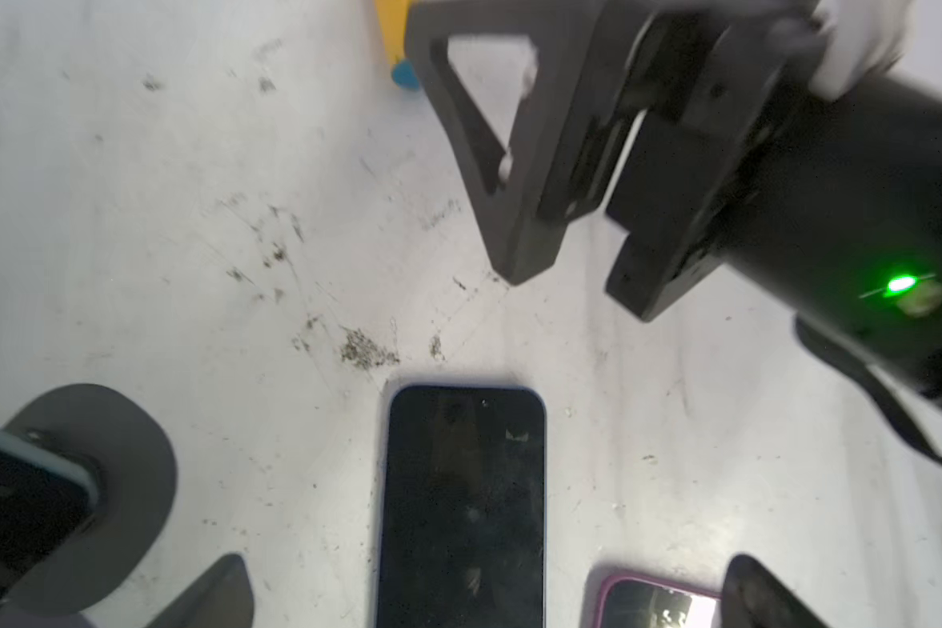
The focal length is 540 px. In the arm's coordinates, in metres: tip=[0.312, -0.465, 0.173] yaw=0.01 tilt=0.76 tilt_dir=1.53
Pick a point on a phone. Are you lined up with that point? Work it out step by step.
Phone: at (461, 557)
Where the gripper would land, going straight down: (478, 505)
Error right in the image ≈ -0.007 m
Error up in the image ≈ -0.020 m
Image right, in the arm's axes = (cos(yaw), sin(yaw)) = (cos(0.01), sin(0.01)) = (1.000, 0.010)
Image up, in the arm's axes = (-sin(yaw), cos(yaw)) = (-0.010, 1.000)
Move = error right · image right + error up · image up = -0.007 · (1.000, 0.010) + (-0.020) · (-0.010, 1.000) = (-0.007, -0.020) m
Target = tip + move = (0.312, -0.465) + (-0.007, -0.020) = (0.305, -0.485) m
Length of the move = √((-0.007)² + (-0.020)²) = 0.021 m
Lined up (within 0.02 m)? 0.021 ≥ 0.02, so no
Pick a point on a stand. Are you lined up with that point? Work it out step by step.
Stand: at (129, 472)
Where the gripper would land, going straight down: (478, 505)
Error right in the image ≈ -0.152 m
Error up in the image ≈ 0.014 m
Image right, in the arm's axes = (cos(yaw), sin(yaw)) = (cos(0.01), sin(0.01)) = (1.000, 0.010)
Image up, in the arm's axes = (-sin(yaw), cos(yaw)) = (-0.010, 1.000)
Move = error right · image right + error up · image up = -0.152 · (1.000, 0.010) + 0.014 · (-0.010, 1.000) = (-0.152, 0.012) m
Target = tip + move = (0.312, -0.465) + (-0.152, 0.012) = (0.160, -0.453) m
Length of the move = √((-0.152)² + 0.012²) = 0.152 m
Lined up (within 0.02 m)? 0.152 ≥ 0.02, so no
